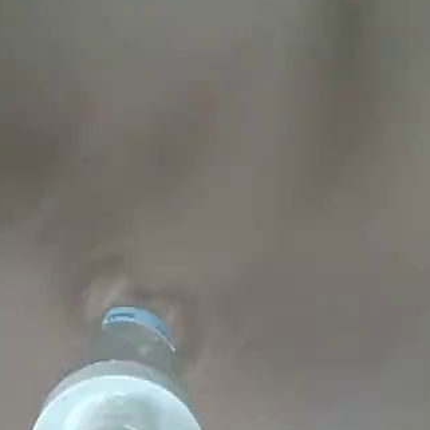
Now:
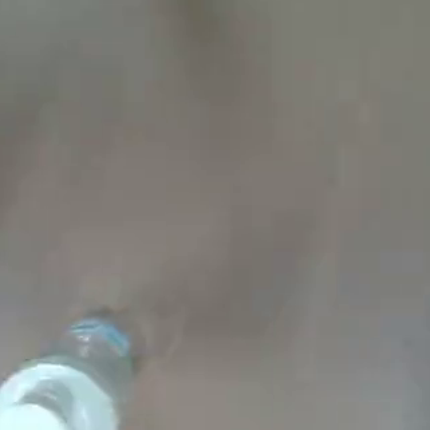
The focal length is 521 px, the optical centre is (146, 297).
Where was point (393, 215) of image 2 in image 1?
out of view
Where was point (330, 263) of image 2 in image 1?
[360, 382]
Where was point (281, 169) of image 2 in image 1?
[357, 270]
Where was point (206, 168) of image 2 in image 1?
[285, 235]
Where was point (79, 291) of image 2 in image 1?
[100, 301]
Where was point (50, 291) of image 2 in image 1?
[70, 288]
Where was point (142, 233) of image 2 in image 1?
[191, 272]
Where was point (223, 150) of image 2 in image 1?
[308, 225]
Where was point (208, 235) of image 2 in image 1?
[255, 302]
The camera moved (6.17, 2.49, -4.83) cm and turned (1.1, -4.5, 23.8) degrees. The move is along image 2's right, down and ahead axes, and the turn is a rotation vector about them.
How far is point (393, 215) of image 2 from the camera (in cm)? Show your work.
Same point in image 1: out of view, so can't triangulate
Depth by eye ~ 45.6 cm
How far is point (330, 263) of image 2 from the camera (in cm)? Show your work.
Same point in image 1: (360, 382)
Lens distortion: small
With the camera's turn undone = (360, 382) rotated by (-1.1, 4.5, -23.8) degrees = (428, 289)
Parallax in x = 428 - 330 = 98 px
Pixels from centre = 428 - 146 = 282 px
Depth = (focal length * move right - pixels from centre * move ahead) / parallax = (521 * 6.17 - 282 * (-4.83)) / 98 = (3214.57 - (-1362.06)) / 98 = 4576.63 / 98 = 46.7 cm
